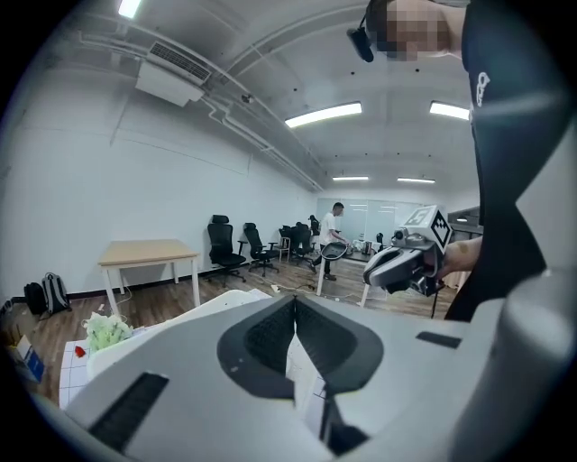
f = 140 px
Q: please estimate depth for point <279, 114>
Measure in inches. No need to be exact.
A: 100 in.
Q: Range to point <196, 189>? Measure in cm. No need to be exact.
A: 206 cm.
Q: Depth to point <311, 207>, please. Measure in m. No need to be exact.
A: 6.16 m.
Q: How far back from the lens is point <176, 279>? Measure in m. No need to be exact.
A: 1.80 m.
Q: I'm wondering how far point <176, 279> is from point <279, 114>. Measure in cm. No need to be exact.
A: 390 cm.
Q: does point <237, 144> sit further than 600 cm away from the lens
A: No.
